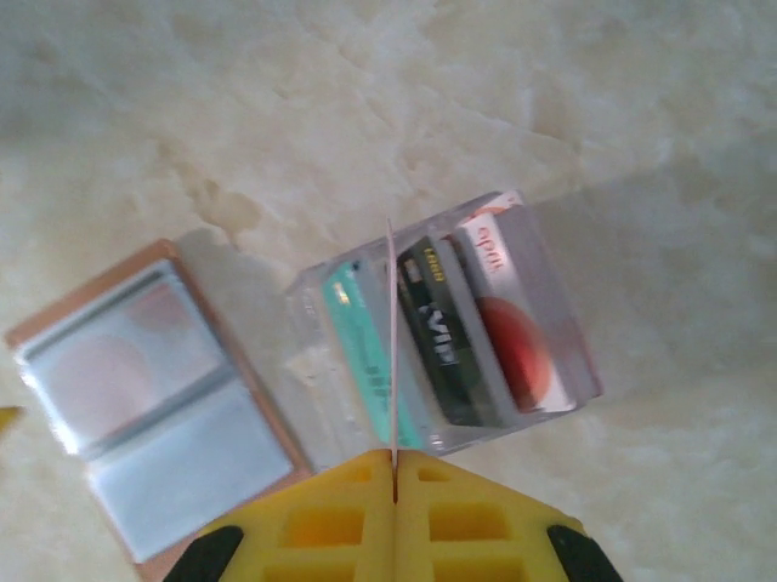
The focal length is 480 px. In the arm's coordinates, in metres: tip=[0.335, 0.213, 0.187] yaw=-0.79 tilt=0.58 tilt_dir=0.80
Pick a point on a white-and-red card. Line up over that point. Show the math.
White-and-red card: at (510, 315)
Going straight down, the gripper lands at: (393, 411)
Gap right in the image: about 0.049 m
Gap up in the image: about 0.041 m
Image right, in the arm's axes = (cos(yaw), sin(yaw)) = (cos(-0.79), sin(-0.79)) = (0.704, -0.710)
Image up, in the arm's axes = (-sin(yaw), cos(yaw)) = (0.710, 0.704)
Move = gap right * image right + gap up * image up = 0.049 * (0.704, -0.710) + 0.041 * (0.710, 0.704) = (0.064, -0.006) m
Goal = tip + move = (0.335, 0.213) + (0.064, -0.006) = (0.399, 0.207) m
Distance to move = sqrt(0.064^2 + (-0.006)^2) = 0.064 m
Already lined up (within 0.02 m)? 0.064 >= 0.02, so no
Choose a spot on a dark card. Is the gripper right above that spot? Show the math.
Dark card: at (437, 334)
Going straight down, the gripper lands at: (393, 411)
Gap right in the image: about 0.021 m
Gap up in the image: about 0.035 m
Image right, in the arm's axes = (cos(yaw), sin(yaw)) = (cos(-0.79), sin(-0.79)) = (0.704, -0.710)
Image up, in the arm's axes = (-sin(yaw), cos(yaw)) = (0.710, 0.704)
Move = gap right * image right + gap up * image up = 0.021 * (0.704, -0.710) + 0.035 * (0.710, 0.704) = (0.040, 0.010) m
Goal = tip + move = (0.335, 0.213) + (0.040, 0.010) = (0.375, 0.223) m
Distance to move = sqrt(0.040^2 + 0.010^2) = 0.041 m
Lined up (within 0.02 m)? 0.041 >= 0.02, so no
